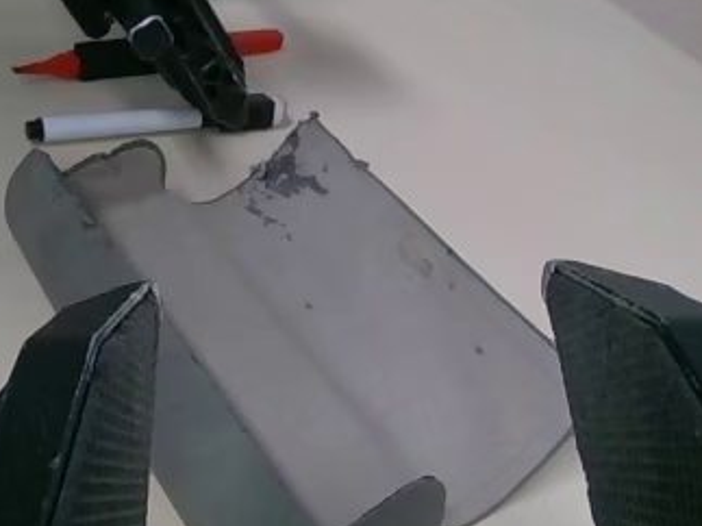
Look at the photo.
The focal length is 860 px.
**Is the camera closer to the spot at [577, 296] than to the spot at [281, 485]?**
Yes

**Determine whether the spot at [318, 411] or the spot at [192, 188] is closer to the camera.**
spot at [318, 411]

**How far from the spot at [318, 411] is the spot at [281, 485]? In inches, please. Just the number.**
2.2

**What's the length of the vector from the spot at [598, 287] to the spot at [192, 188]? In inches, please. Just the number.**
9.9

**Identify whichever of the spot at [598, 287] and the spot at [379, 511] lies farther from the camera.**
spot at [379, 511]

